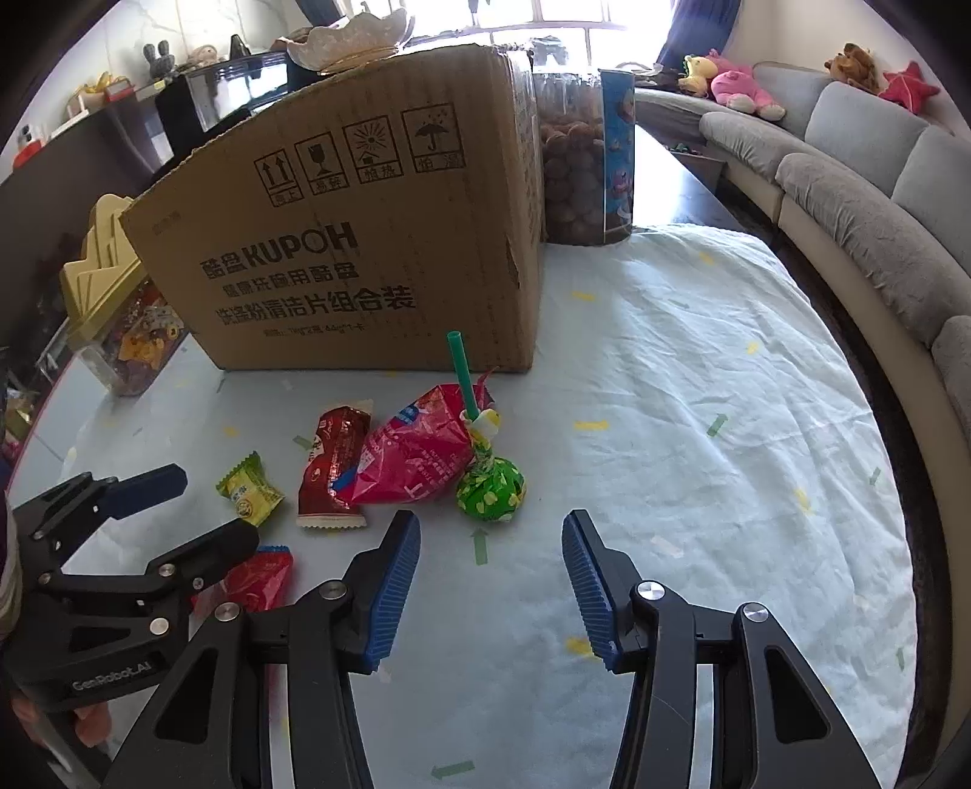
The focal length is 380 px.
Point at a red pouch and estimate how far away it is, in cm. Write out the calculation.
Position in the image: (412, 456)
Edges: (384, 424), (436, 492)
Size in pixels = √((436 − 384)² + (492 − 424)²) = 86 px
Actual size ≈ 3.1 cm
Distance = focal length × actual size ÷ size in pixels = 380 × 3.1 ÷ 86 = 13.7 cm
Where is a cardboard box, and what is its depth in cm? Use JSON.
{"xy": [369, 217], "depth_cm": 11.8}
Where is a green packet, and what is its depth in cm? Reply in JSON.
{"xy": [244, 486], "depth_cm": 15.0}
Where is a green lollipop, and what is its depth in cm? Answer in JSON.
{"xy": [490, 486], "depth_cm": 12.9}
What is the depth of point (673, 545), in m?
0.125
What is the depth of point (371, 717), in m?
0.099
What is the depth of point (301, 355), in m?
0.199
